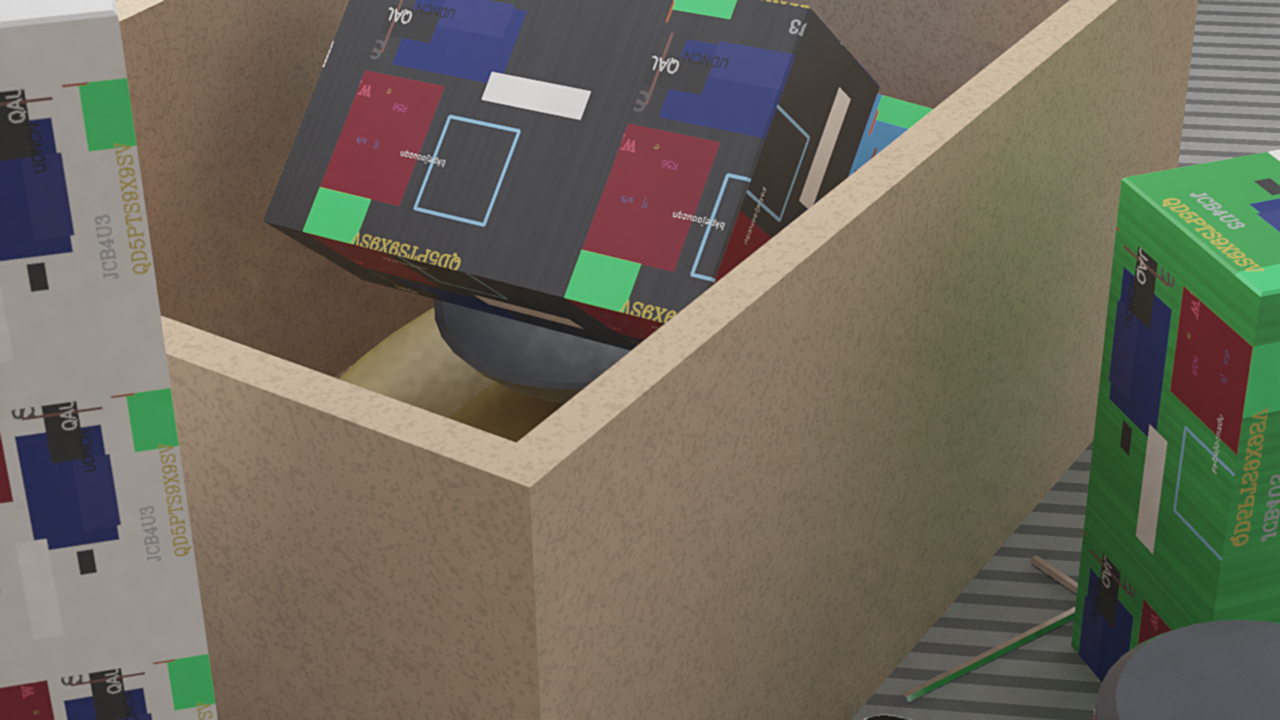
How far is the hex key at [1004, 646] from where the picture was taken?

About 68.8 cm.

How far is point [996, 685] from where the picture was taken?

About 67.7 cm.

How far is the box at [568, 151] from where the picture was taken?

About 65.3 cm.

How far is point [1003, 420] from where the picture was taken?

About 70.5 cm.

